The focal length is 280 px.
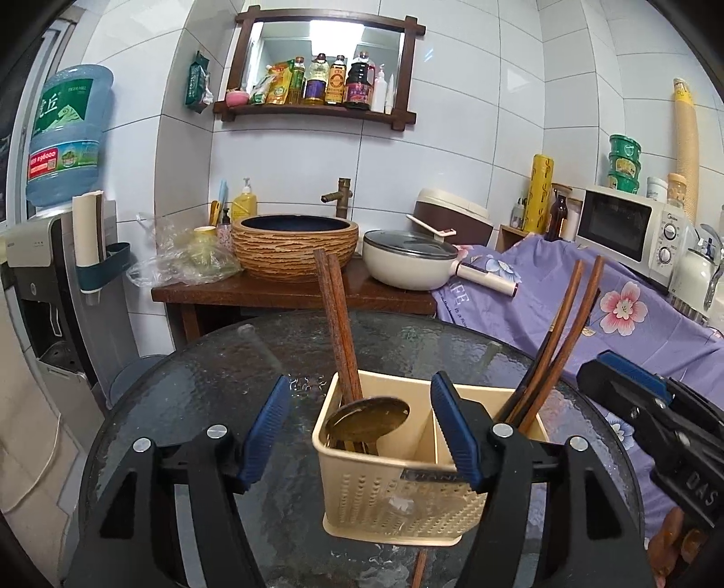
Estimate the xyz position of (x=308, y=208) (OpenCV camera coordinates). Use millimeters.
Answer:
(-207, -375, 1028)

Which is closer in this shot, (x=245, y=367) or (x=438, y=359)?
(x=245, y=367)

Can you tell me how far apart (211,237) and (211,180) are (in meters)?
0.357

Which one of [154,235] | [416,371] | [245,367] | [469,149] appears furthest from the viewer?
[469,149]

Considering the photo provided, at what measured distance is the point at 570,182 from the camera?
34.18 inches

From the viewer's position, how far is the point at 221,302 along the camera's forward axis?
2.140 ft

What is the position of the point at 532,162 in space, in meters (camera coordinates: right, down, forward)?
(0.833, -0.693, 1.036)

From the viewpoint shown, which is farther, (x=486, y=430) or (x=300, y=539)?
(x=300, y=539)

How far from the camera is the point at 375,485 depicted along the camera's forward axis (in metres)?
0.135

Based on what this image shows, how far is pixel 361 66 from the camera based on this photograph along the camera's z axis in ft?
2.358

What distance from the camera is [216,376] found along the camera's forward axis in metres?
0.372

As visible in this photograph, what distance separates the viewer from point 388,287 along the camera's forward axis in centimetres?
78.7

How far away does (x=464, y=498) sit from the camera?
0.133 m

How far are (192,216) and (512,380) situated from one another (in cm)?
105.8

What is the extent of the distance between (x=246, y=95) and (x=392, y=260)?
80.3cm

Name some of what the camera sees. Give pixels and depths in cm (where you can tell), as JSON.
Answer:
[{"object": "metal spoon", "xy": [369, 419], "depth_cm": 14.8}, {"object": "white pan", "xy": [407, 263], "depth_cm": 69.9}, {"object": "wooden stand", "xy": [290, 294], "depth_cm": 66.7}, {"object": "cream utensil caddy", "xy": [398, 493], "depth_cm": 13.6}, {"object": "microwave", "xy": [629, 231]}, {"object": "woven basin", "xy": [294, 244], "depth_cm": 65.3}]

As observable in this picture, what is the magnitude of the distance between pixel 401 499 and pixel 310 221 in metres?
0.942

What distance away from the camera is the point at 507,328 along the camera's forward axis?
694 millimetres
